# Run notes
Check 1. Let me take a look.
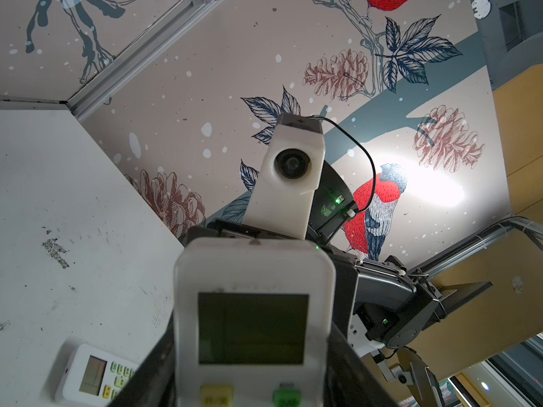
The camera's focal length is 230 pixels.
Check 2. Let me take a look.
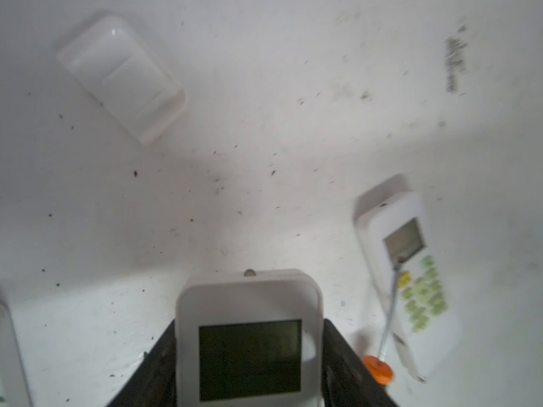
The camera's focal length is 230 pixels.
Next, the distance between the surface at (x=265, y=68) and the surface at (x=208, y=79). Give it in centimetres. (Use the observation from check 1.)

15.1

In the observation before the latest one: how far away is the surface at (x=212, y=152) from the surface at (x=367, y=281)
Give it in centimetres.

48.6

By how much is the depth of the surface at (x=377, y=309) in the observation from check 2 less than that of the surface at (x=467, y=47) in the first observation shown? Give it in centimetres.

44.3

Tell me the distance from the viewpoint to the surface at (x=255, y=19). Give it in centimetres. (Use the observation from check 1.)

54.9

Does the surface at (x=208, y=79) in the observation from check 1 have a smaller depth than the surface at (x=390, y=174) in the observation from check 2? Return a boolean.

false

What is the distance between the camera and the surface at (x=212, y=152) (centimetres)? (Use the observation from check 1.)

63.5

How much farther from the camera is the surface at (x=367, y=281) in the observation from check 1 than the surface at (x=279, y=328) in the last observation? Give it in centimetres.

25.8

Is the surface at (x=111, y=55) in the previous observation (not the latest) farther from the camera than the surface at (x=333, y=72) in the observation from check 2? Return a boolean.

true

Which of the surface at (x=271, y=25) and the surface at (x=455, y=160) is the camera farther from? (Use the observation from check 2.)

surface at (x=455, y=160)

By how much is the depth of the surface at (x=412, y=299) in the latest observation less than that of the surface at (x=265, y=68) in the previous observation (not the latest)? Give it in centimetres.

40.3

